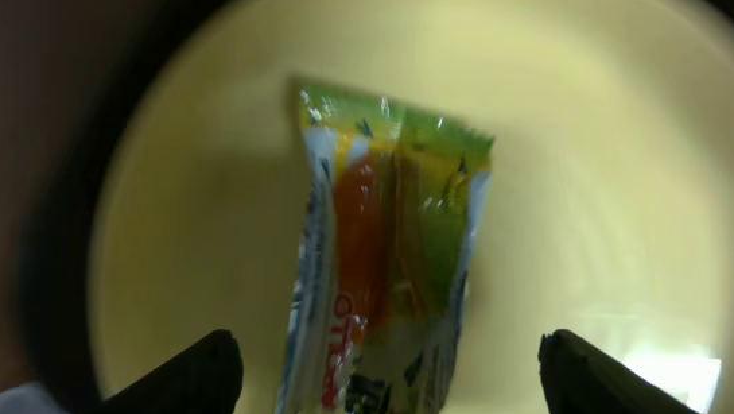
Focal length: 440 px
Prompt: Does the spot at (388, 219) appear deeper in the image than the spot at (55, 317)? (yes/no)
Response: No.

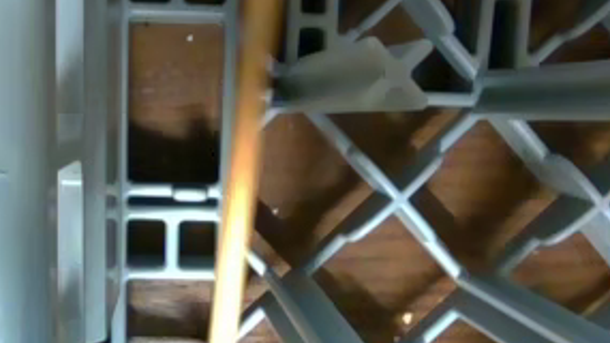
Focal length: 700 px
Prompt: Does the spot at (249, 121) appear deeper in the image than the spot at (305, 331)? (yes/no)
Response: Yes.

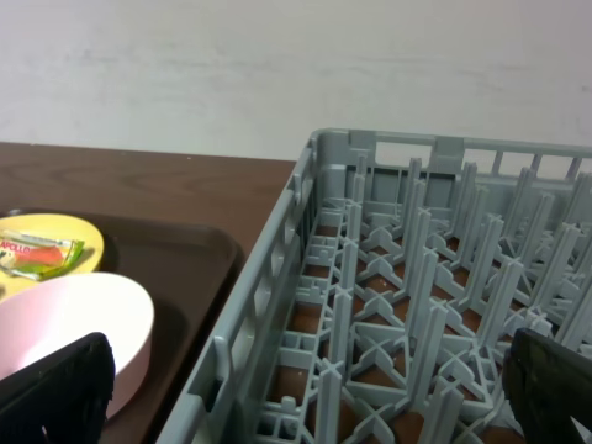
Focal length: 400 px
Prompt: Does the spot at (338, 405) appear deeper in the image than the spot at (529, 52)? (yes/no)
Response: No.

